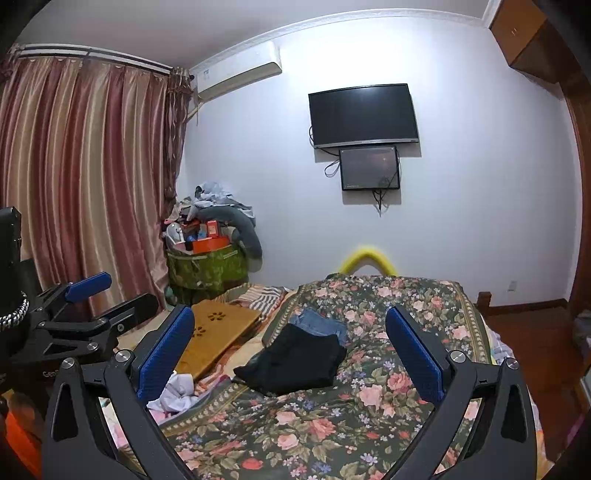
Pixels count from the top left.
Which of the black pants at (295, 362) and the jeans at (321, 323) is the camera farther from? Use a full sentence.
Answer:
Seen from the camera, of the black pants at (295, 362) and the jeans at (321, 323) the further one is the jeans.
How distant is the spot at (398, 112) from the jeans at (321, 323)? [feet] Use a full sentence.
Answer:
The distance from the jeans at (321, 323) to the spot at (398, 112) is 4.6 feet.
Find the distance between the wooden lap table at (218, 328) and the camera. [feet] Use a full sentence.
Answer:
From the lens, the wooden lap table at (218, 328) is about 2.7 feet away.
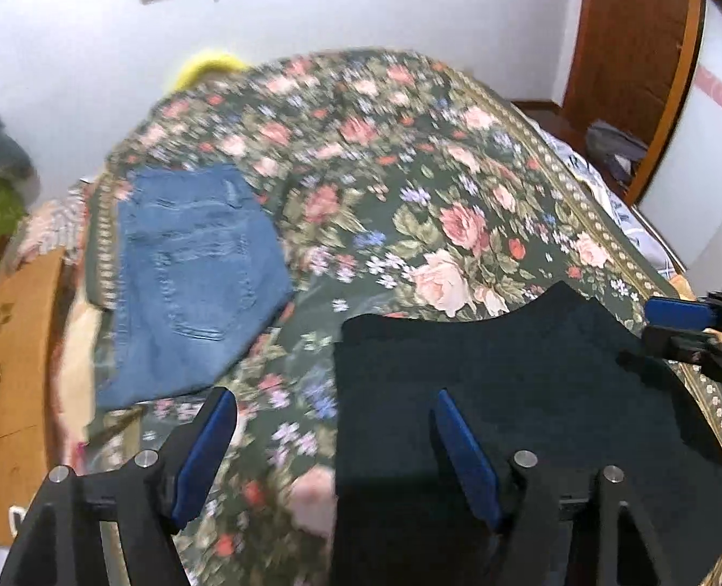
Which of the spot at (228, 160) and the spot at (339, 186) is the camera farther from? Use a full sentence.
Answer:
Seen from the camera, of the spot at (228, 160) and the spot at (339, 186) the further one is the spot at (228, 160).
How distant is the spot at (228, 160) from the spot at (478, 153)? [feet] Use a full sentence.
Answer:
The distance from the spot at (478, 153) to the spot at (228, 160) is 1.2 feet.
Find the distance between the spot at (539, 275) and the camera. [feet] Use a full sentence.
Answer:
From the lens, the spot at (539, 275) is about 1.0 feet away.
